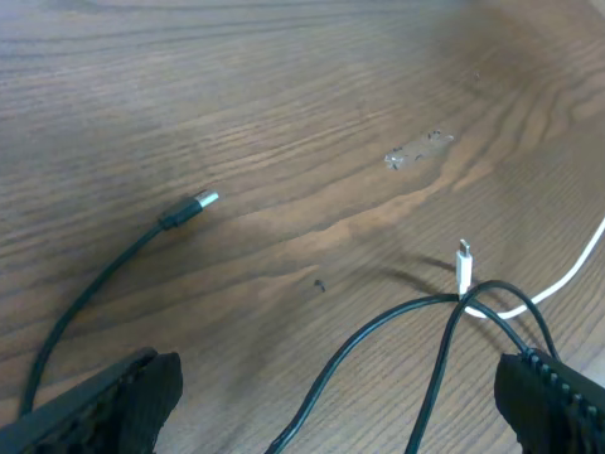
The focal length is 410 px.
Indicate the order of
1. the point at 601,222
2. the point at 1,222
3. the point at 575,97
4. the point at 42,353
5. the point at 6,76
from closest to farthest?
the point at 42,353, the point at 1,222, the point at 6,76, the point at 601,222, the point at 575,97

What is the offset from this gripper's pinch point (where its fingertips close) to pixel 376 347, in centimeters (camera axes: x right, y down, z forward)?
(3.6, 3.9, 14.9)

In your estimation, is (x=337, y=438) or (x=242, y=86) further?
(x=242, y=86)

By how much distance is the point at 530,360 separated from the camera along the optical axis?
80mm

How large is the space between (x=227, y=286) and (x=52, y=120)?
142mm

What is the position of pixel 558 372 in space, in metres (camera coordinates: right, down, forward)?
(0.049, 0.028, 0.073)

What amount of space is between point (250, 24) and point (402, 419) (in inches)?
12.34

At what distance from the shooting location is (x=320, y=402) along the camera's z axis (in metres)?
0.221

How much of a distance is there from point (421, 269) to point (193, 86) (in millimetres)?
204

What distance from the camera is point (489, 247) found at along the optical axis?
0.306 meters

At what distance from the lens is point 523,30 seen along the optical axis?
481mm

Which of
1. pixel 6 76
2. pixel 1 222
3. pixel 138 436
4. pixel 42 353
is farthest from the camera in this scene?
pixel 6 76

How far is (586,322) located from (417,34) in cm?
31.0

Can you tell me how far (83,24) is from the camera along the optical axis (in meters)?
0.291

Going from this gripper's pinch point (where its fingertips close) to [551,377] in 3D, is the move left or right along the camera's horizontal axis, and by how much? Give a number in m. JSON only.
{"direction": "right", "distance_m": 0.039}

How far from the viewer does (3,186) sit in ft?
0.749

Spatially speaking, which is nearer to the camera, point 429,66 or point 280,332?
point 280,332

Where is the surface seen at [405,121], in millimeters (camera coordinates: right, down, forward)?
(88, -90, 342)

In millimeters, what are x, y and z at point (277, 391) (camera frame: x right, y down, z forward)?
(-13, 87, 218)

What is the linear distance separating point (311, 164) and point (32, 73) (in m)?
0.180

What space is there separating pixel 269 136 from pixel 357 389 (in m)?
0.176

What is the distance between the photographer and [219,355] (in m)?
0.219

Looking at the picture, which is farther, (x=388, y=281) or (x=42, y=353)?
(x=388, y=281)

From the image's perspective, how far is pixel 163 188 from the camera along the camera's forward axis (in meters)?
0.253

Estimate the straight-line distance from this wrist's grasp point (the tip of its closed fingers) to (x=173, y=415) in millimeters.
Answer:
139

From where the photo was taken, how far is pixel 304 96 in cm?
32.1

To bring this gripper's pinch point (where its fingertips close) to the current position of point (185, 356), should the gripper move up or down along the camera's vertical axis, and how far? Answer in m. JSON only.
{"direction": "down", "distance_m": 0.032}
